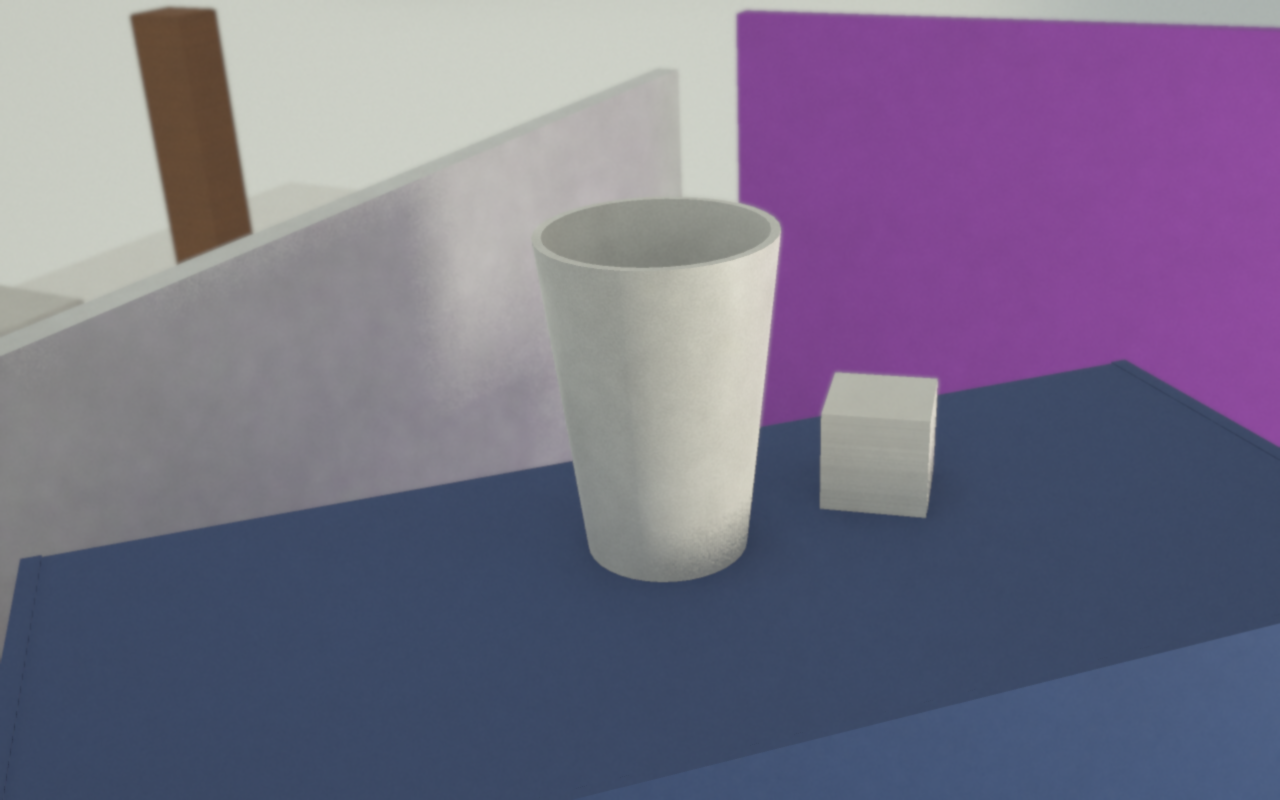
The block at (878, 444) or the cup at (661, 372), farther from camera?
The block
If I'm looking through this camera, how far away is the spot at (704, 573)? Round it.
0.45 m
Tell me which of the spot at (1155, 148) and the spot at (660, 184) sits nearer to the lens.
The spot at (1155, 148)
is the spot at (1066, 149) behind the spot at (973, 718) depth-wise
Yes
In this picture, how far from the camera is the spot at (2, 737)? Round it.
0.39 m
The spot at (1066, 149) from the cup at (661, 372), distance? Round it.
0.68 m
